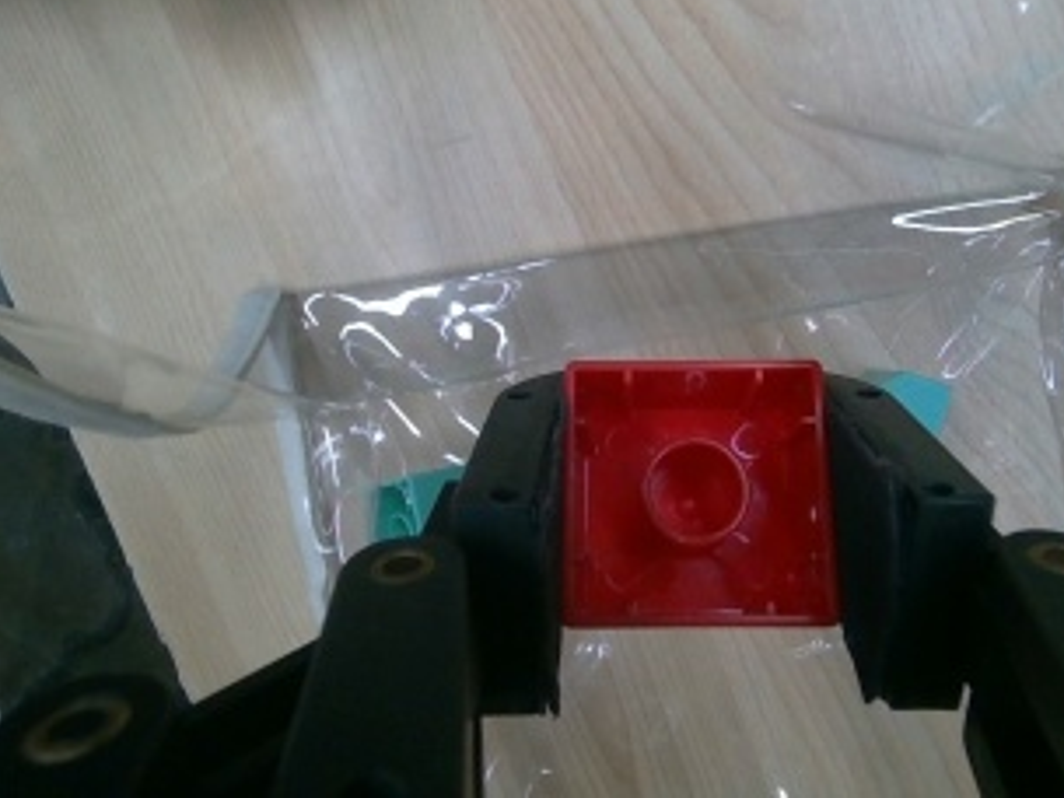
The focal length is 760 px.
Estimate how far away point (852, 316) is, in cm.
22.0
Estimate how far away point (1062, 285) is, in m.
0.216
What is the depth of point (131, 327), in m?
0.233
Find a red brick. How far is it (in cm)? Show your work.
Location: (698, 491)
Endpoints: (701, 362), (701, 624)
Apparent size = 624 − 362 = 262 px
Physical size ≈ 3.3 cm
Depth = focal length × physical size ÷ apparent size = 760 × 3.3 ÷ 262 = 9.6 cm
